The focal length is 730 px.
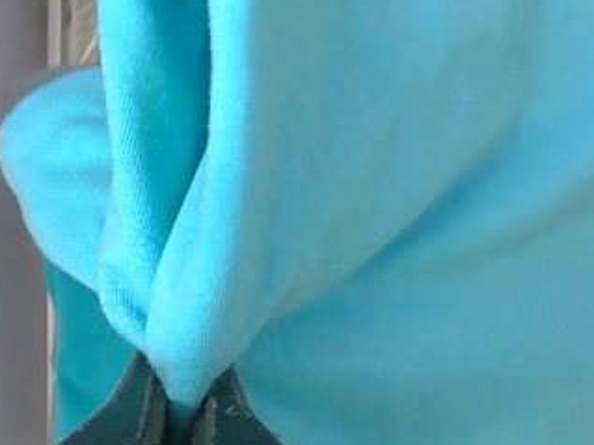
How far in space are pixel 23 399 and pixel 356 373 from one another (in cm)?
35.5

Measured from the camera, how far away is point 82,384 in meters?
0.343

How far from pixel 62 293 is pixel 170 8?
253 millimetres

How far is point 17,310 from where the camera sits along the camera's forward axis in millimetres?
461

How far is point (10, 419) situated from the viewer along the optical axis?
0.445 meters

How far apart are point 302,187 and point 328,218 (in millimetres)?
12

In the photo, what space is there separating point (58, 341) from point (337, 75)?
25.5 centimetres

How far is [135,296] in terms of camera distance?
0.384 ft

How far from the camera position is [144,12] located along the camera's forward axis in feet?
0.390

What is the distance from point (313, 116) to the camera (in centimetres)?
13.6

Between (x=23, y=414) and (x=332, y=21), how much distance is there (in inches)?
15.80

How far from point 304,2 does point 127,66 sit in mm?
33

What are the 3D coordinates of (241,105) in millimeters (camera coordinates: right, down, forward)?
(-9, -18, 111)

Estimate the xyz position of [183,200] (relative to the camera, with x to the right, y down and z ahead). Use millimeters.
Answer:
(-19, -4, 120)

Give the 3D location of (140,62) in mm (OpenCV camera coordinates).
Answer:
(-25, -26, 118)

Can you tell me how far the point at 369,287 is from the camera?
0.177 metres

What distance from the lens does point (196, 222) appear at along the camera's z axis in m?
0.113

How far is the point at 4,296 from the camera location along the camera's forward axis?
1.480 feet
